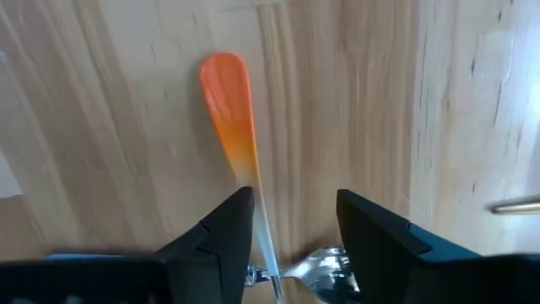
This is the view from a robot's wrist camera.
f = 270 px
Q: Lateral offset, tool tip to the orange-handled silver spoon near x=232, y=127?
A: left by 2.7 cm
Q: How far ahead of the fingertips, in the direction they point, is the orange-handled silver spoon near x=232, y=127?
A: 0.7 cm
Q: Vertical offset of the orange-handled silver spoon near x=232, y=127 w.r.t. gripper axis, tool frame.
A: up by 2.8 cm
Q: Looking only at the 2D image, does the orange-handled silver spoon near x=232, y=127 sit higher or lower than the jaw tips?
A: higher
